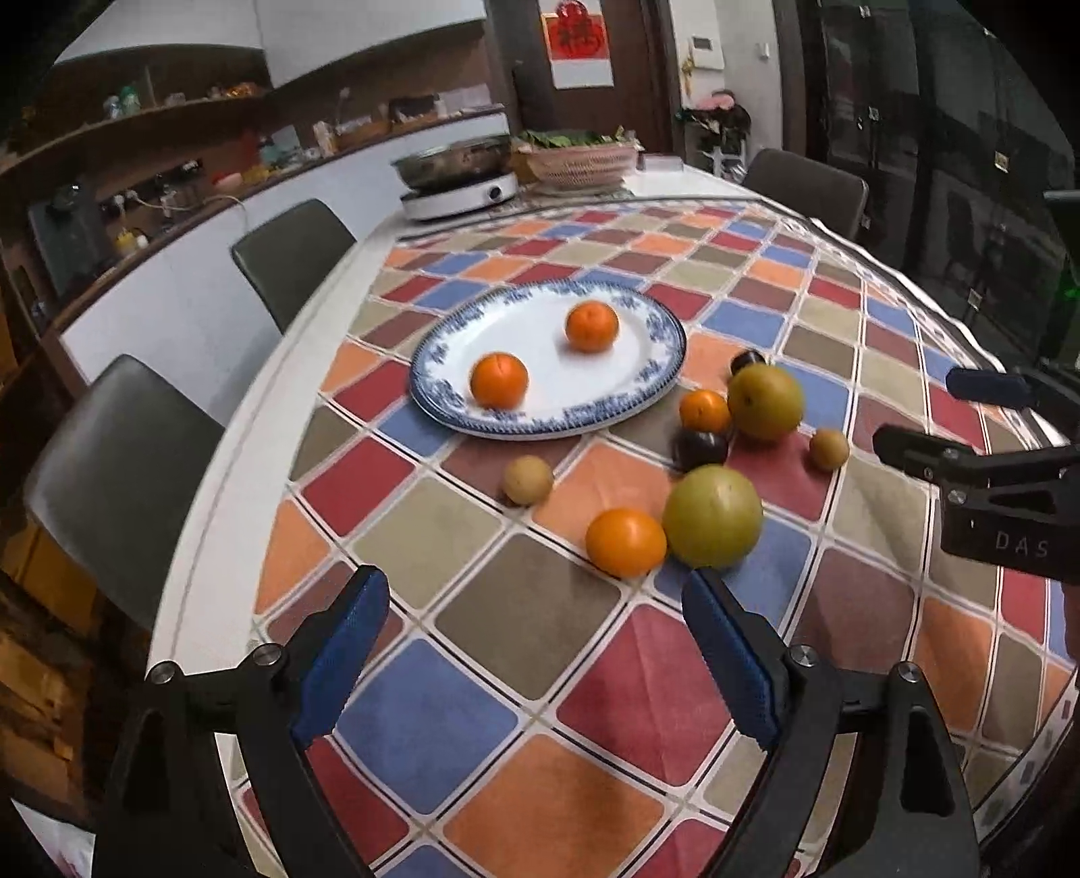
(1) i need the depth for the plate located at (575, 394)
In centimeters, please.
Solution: 28.2 cm
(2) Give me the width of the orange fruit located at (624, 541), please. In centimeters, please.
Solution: 3.7 cm
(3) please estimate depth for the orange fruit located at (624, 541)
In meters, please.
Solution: 0.177 m
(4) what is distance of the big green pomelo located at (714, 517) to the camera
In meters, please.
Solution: 0.163 m
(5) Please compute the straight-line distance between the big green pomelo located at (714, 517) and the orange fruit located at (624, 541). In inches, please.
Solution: 1.6 in
